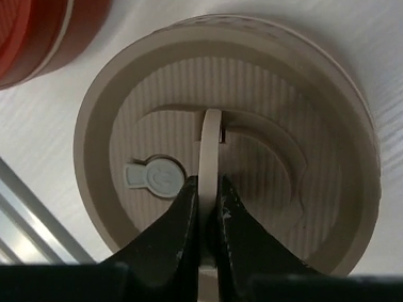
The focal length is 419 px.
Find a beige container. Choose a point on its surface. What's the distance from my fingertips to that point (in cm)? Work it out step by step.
Where the fingertips would meet: at (208, 180), depth ≈ 14.9 cm
Beige container: at (305, 110), depth ≈ 13.8 cm
Forward = object depth - fingertip depth = 13.8 - 14.9 = -1.1 cm
Right of the fingertips ≈ 3.2 cm
Down from the fingertips ≈ -2.5 cm
Distance = sqrt(forward^2 + right^2 + down^2) = sqrt((-1.1)^2 + 3.2^2 + (-2.5)^2) = 4.2 cm
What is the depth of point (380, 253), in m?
0.206
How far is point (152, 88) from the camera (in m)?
0.146
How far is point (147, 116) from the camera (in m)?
0.147
